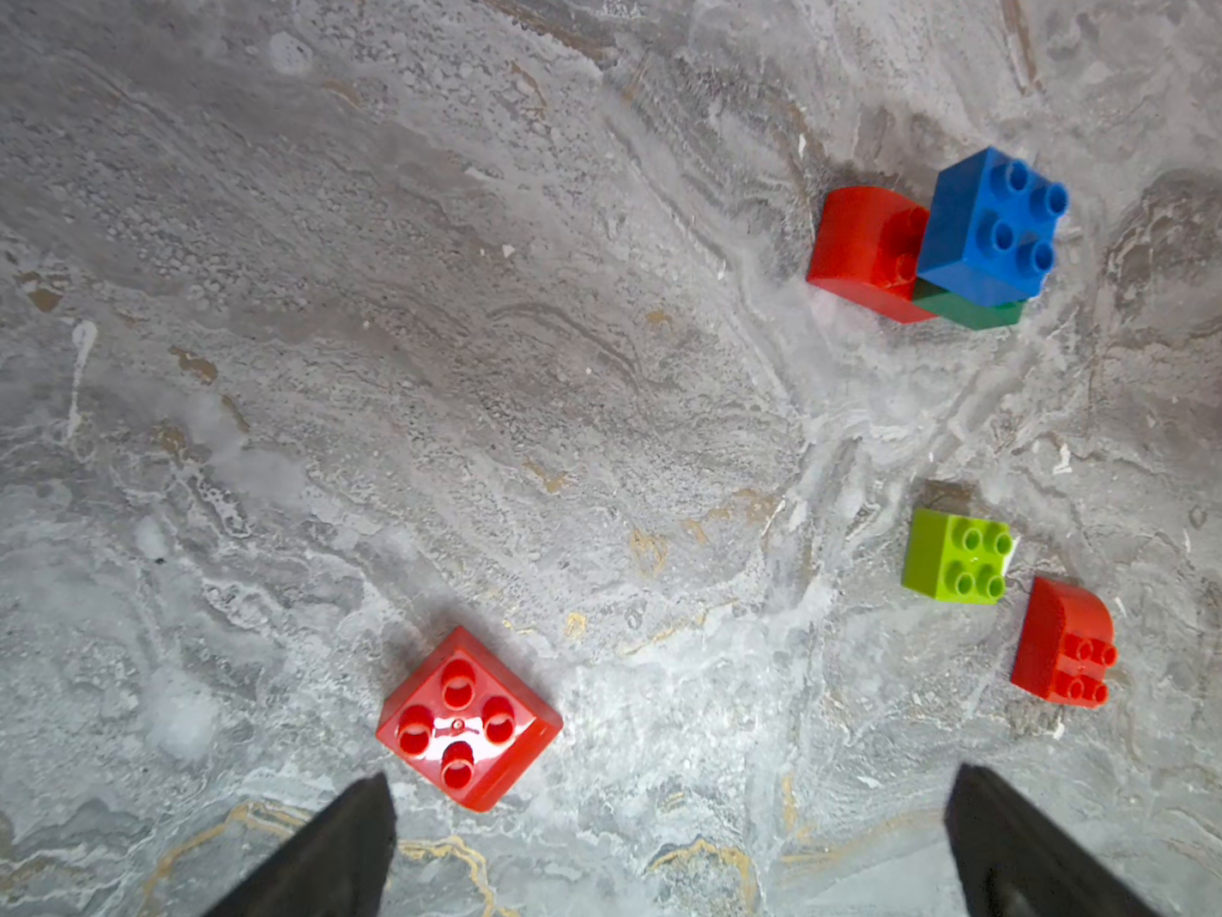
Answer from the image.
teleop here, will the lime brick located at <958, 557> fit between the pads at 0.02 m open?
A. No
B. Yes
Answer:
A
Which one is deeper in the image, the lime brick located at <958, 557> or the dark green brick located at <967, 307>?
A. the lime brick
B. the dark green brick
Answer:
A
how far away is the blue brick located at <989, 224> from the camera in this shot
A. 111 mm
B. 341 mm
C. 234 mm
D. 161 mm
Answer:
D
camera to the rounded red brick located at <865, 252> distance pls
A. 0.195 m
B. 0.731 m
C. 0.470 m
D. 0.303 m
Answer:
A
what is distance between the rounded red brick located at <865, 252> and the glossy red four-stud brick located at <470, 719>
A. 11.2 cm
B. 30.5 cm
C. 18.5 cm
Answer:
C
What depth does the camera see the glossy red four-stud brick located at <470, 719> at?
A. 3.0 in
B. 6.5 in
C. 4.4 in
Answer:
B
